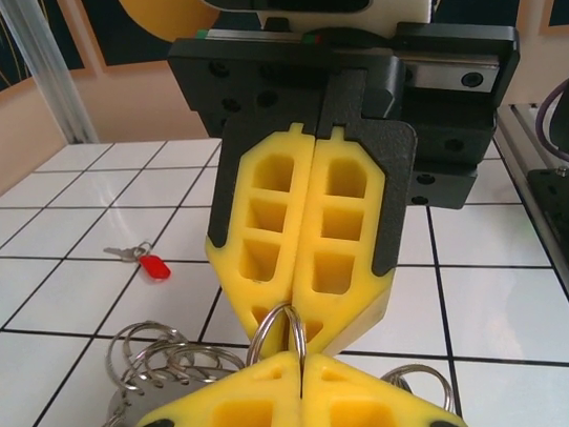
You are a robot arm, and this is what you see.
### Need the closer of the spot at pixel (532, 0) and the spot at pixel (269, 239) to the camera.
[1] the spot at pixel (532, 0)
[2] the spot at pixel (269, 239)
2

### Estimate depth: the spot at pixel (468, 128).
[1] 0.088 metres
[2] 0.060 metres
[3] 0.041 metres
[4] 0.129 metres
4

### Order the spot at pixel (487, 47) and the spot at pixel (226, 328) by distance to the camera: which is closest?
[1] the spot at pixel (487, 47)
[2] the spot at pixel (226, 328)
1

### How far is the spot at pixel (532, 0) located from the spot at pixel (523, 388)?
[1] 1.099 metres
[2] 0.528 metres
2

